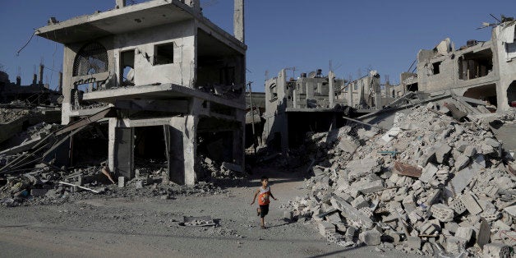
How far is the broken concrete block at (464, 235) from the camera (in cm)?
631.2
